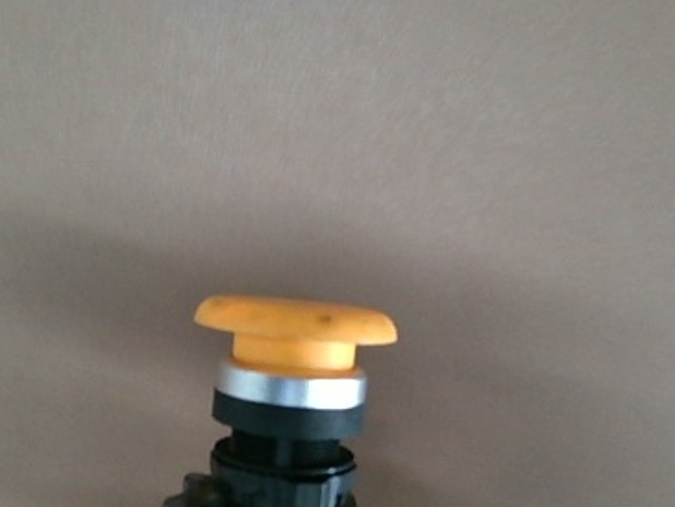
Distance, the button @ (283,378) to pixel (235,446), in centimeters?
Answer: 1.9 centimeters.
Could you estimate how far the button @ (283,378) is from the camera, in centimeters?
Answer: 12.4 centimeters.
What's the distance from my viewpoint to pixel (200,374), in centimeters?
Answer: 20.3 centimeters.
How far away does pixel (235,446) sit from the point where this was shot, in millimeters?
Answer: 131 millimeters.
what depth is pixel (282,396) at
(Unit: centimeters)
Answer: 12.4 centimeters.
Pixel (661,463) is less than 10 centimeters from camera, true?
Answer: No.
